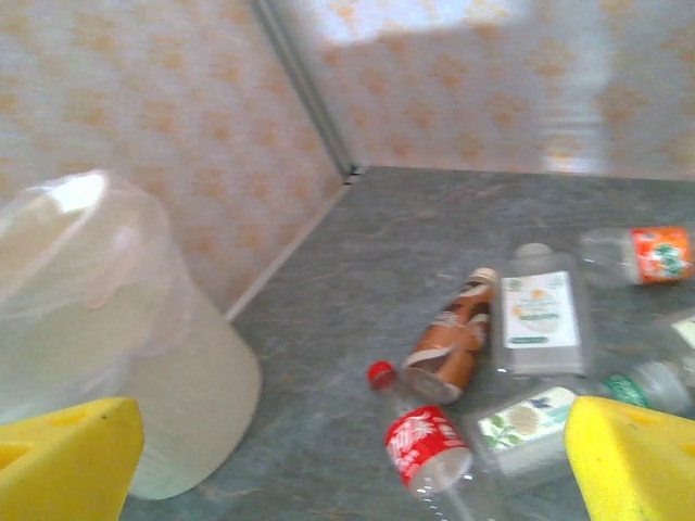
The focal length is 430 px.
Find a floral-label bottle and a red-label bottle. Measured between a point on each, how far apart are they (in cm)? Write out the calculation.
Floral-label bottle: at (521, 423), depth ≈ 32.8 cm
Red-label bottle: at (424, 445), depth ≈ 34.4 cm
Difference across the image ≈ 7.7 cm
Depth difference = 34.4 - 32.8 = 1.6 cm
Distance = √(difference across the image² + depth difference²) = √(7.7² + 1.6²) = 7.9 cm
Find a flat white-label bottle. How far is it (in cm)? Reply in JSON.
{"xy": [538, 309], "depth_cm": 40.0}
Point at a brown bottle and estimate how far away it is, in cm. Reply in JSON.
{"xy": [452, 342], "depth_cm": 40.7}
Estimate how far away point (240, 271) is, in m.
0.78
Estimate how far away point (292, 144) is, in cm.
80.7
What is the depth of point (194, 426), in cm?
45.0
